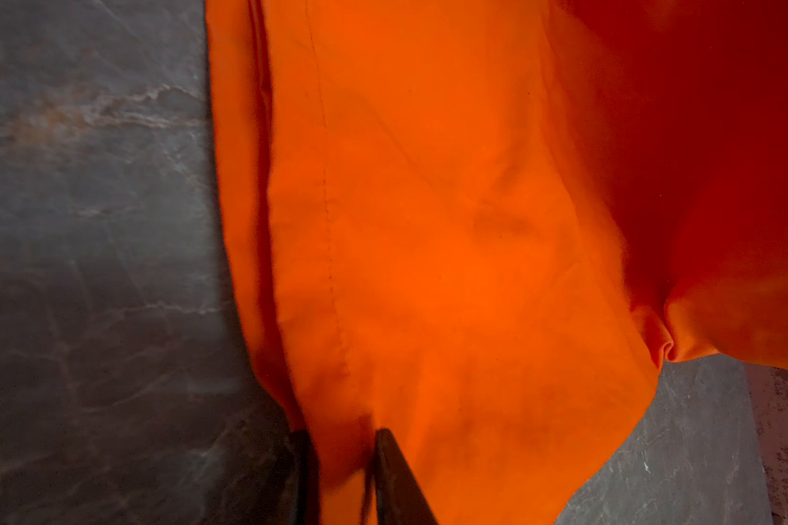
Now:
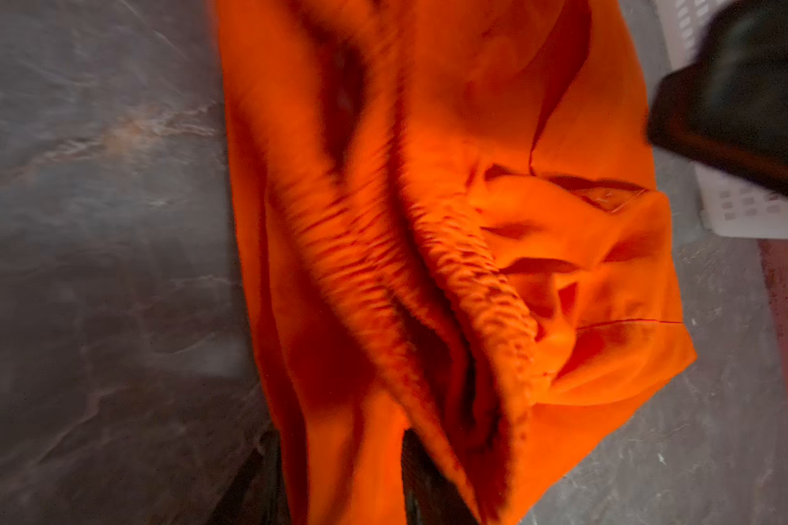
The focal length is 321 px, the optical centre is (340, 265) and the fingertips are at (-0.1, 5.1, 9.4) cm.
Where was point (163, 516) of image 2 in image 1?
out of view
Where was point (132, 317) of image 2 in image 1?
[53, 362]
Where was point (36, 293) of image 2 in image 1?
out of view
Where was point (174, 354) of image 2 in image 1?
[111, 406]
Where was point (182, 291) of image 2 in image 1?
[123, 325]
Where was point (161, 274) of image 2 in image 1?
[94, 304]
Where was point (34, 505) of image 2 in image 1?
out of view
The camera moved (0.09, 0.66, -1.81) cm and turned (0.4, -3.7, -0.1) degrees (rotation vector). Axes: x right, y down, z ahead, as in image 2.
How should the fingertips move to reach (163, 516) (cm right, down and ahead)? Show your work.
Same point in image 1: out of view, so can't triangulate
Depth by eye: about 9.2 cm
Right of the camera: about -5.1 cm
Down from the camera: about 6.7 cm
Offset = (right, down, depth) - fingertips = (-5.1, 6.7, 9.2) - (-0.1, 5.1, 9.4) = (-5.0, 1.6, -0.2) cm
Would closing now pinch that exact spot? maybe
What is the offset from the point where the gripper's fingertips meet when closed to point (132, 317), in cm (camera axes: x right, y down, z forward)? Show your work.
Same point in image 1: (53, 362)
Lens distortion: small
Corrected for the turn = (53, 362) rotated by (-0.4, 3.7, 0.1) degrees = (88, 359)
Shift in x = 88 - 132 = -44 px
Pixels from centre = 88 - 340 = -252 px
Depth = (focal length * move right - pixels from centre * move ahead) / shift = (321 * 0.09 - (-252) * (-1.81)) / (-44) = (28.89 - 456.12) / (-44) = -427.23 / (-44) = 9.7 cm
Right of the camera = (x - centre x) * depth / focal length = (132 - 340) * 9.7 / 321 = -6.3 cm
Down from the camera = (y - centre y) * depth / focal length = (317 - 265) * 9.7 / 321 = 1.6 cm
Offset = (right, down, depth) - fingertips = (-6.3, 1.6, 9.7) - (-0.1, 5.1, 9.4) = (-6.2, -3.5, 0.3) cm
Would closing now pinch that exact spot? no
